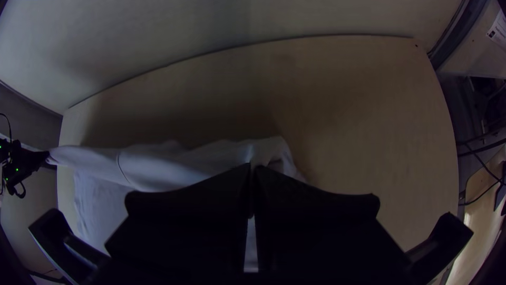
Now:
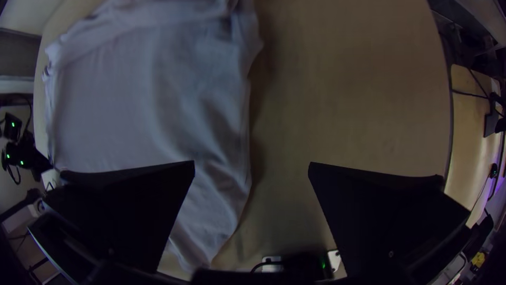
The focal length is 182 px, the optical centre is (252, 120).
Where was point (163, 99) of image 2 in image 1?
out of view
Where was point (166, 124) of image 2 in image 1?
out of view
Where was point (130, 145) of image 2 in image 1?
out of view
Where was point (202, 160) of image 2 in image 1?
out of view
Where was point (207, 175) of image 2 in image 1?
out of view
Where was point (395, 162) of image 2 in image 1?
out of view
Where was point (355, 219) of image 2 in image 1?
on the gripper
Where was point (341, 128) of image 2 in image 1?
out of view
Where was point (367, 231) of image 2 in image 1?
on the gripper
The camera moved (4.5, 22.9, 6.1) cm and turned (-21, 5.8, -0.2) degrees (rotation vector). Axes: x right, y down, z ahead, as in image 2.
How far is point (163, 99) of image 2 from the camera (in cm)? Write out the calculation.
Same point in image 1: out of view, so can't triangulate
Depth by eye ≈ 19.7 cm
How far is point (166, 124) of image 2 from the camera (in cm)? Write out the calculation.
Same point in image 1: out of view, so can't triangulate
Depth by eye ≈ 19.3 cm
